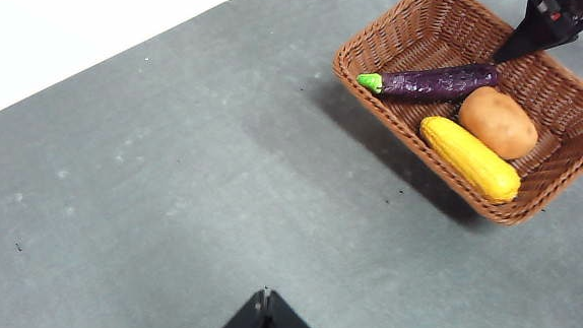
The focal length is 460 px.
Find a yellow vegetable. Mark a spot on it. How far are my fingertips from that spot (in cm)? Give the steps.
Where the fingertips would meet: at (265, 306), depth ≈ 13.3 cm
Yellow vegetable: at (492, 176), depth ≈ 49.4 cm
Ahead = object depth − fingertip depth = 49.4 − 13.3 = 36.1 cm
Right of the fingertips ≈ 24.1 cm
Down from the fingertips ≈ -6.6 cm
Straight-line distance = √(ahead² + right² + down²) = √(36.1² + 24.1² + (-6.6)²) = 43.9 cm
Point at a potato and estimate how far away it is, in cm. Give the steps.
Pixel: (489, 113)
Edge pixels: (468, 96), (531, 148)
Size in pixels = √((531 − 468)² + (148 − 96)²) = 82 px
Real size ≈ 9.4 cm
Depth = focal length × real size ÷ size in pixels = 460 × 9.4 ÷ 82 = 52.7 cm
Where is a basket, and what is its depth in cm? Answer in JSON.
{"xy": [437, 28], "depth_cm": 64.5}
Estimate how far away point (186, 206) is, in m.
0.610
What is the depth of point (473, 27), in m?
0.599
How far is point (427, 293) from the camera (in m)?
0.508
